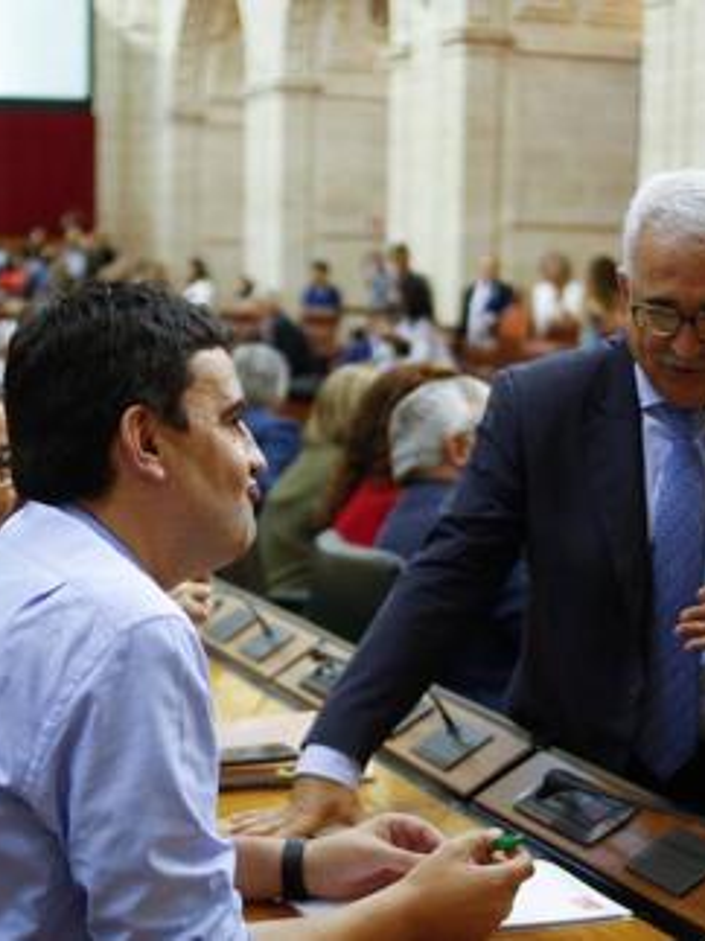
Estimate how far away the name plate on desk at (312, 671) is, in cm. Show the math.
Edges: (330, 643), (295, 698)
Physical size: about 11.5 cm
Size in pixels = sqrt((330 - 295)^2 + (698 - 643)^2) = 65 px
Focal length: about 1950 px
Depth = focal length * physical size / size in pixels = 1950 * 11.5 / 65 = 345.0 cm
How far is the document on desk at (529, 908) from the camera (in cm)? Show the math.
Edges: (298, 913), (595, 889)
Physical size: about 32.8 cm
Size in pixels = sqrt((595 - 298)^2 + (913 - 889)^2) = 298 px
Depth = focal length * physical size / size in pixels = 1950 * 32.8 / 298 = 214.6 cm
